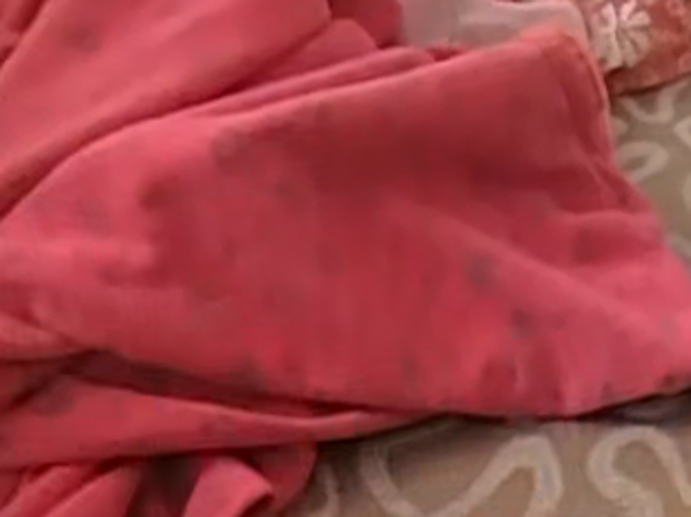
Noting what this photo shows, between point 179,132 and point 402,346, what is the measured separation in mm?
89

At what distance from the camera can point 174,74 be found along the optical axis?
488 mm

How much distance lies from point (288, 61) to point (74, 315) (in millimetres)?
104

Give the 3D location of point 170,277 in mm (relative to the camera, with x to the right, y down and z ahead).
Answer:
(-49, 5, 454)

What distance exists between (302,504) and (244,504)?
0.031 m

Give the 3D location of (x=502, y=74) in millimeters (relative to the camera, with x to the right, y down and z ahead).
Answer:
(48, -56, 482)

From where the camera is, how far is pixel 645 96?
0.651 m

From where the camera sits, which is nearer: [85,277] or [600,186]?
[85,277]

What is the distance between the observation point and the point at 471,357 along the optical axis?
1.557 feet

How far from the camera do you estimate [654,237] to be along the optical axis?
20.06 inches

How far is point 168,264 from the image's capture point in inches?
17.85

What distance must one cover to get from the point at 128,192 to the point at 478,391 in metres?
0.118

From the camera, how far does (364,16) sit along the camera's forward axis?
549 millimetres

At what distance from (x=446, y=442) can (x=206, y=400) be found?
7.6 centimetres

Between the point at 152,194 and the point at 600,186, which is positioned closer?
the point at 152,194

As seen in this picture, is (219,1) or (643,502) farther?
(219,1)

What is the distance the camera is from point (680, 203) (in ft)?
1.887

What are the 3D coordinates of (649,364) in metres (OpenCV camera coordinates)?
(0.090, 0.032, 0.470)

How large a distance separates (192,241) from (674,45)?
279 millimetres

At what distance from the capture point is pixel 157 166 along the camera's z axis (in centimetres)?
45.9

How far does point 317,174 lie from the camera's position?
0.463 metres
